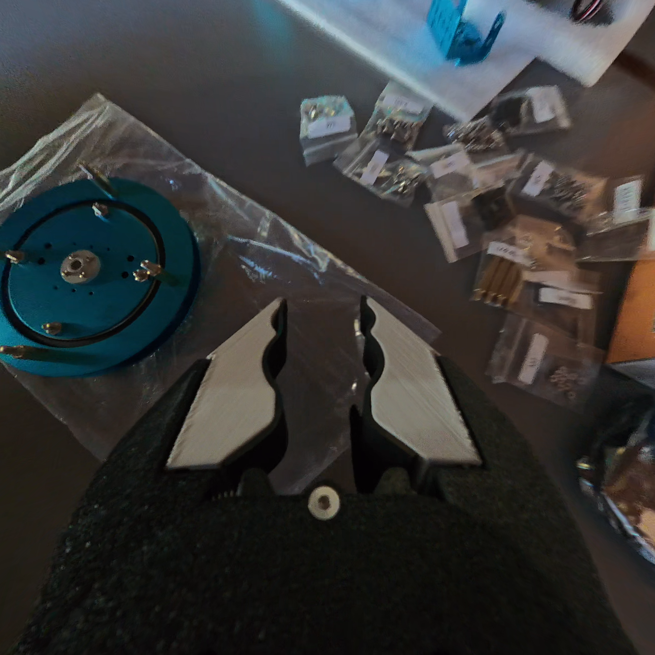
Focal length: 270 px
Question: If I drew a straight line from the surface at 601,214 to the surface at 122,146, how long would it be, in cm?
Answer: 34.4

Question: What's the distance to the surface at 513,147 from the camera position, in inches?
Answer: 8.1

